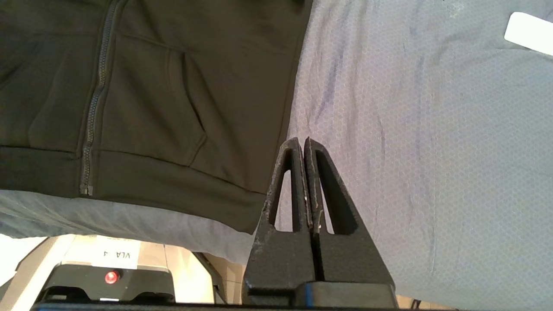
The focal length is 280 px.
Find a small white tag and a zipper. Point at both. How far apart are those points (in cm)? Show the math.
Small white tag: pixel (118, 251), depth ~ 72.1 cm
Zipper: pixel (85, 187), depth ~ 32.3 cm
Difference across the image ~ 28.5 cm
Depth difference = 72.1 - 32.3 = 39.8 cm
Distance = sqrt(difference across the image**2 + depth difference**2) = sqrt(28.5**2 + 39.8**2) = 49.0 cm
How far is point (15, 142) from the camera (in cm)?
32.5
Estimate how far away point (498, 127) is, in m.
0.371
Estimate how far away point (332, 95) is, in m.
0.358
